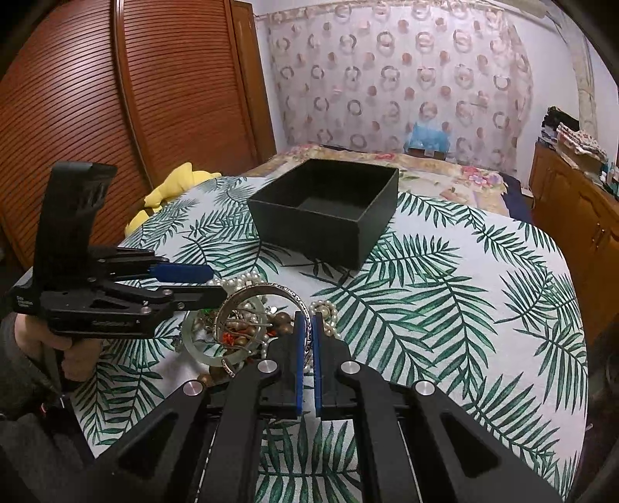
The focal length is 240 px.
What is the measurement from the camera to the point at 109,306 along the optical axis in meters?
0.102

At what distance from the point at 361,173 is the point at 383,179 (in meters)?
0.030

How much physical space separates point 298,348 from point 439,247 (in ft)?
0.673

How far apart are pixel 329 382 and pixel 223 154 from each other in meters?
1.338

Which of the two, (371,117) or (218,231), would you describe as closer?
(218,231)

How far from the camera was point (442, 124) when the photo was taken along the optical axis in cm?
147.0

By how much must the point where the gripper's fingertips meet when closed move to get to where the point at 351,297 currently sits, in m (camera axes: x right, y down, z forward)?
(0.035, -0.005, 0.071)

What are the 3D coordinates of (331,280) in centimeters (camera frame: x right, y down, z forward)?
(2.1, 1.8, 21.9)

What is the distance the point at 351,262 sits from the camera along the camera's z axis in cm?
21.6

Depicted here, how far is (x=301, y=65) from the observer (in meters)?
1.611

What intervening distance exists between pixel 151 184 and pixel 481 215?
1.120 m

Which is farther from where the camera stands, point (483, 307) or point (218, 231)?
point (218, 231)

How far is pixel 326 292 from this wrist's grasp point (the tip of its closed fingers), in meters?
0.081

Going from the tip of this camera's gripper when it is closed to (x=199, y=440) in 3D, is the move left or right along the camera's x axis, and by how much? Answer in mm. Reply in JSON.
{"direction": "left", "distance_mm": 34}

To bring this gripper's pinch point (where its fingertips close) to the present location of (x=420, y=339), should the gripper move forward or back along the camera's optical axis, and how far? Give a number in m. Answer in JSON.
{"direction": "forward", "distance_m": 0.030}

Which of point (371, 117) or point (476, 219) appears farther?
point (371, 117)

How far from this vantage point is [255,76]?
5.525 feet

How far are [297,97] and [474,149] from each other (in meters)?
1.634

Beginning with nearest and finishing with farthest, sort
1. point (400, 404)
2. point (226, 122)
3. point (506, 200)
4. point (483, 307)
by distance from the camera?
point (400, 404) < point (483, 307) < point (506, 200) < point (226, 122)

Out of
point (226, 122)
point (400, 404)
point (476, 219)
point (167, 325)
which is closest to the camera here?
point (400, 404)

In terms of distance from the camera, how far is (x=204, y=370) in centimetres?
16.4

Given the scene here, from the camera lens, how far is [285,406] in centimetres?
6.6

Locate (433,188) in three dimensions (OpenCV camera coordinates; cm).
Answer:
(56.3, -32.5, 93.1)

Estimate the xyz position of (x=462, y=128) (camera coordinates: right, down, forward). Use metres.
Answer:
(1.225, -1.055, 1.389)

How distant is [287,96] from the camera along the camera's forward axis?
74.43 inches

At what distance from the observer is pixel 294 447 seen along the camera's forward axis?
11.6 cm

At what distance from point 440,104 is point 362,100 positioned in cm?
66.7
